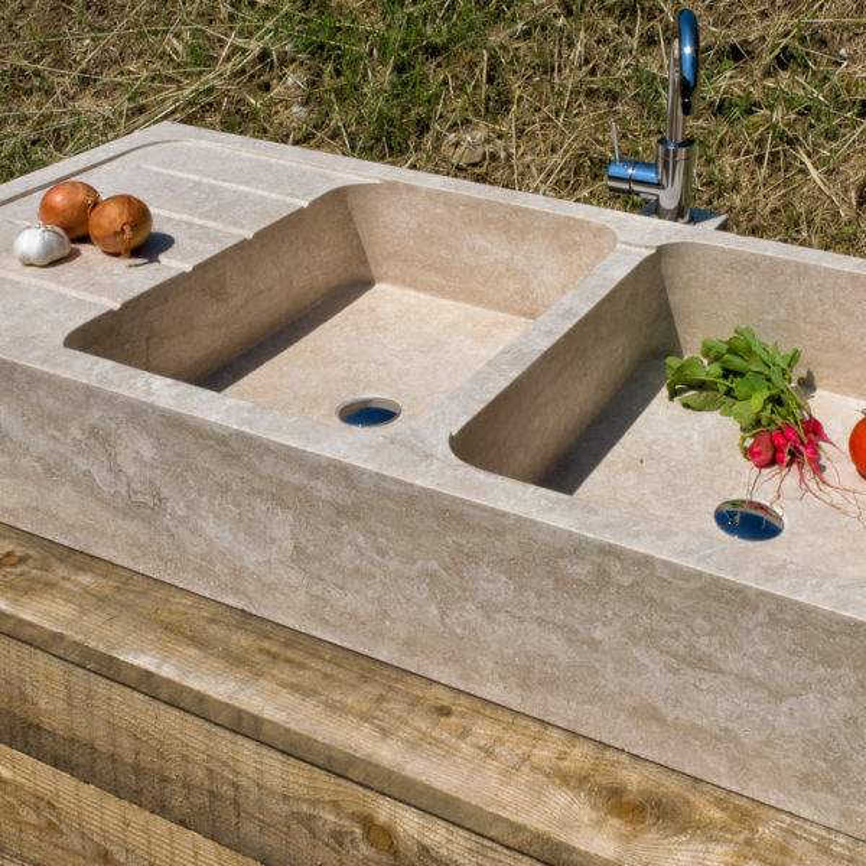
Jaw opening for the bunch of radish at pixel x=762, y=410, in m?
0.12
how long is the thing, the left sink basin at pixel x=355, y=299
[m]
0.65
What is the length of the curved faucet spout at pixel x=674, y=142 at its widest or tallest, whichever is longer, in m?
0.23
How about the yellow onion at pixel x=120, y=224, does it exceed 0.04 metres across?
yes
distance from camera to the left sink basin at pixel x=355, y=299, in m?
2.26
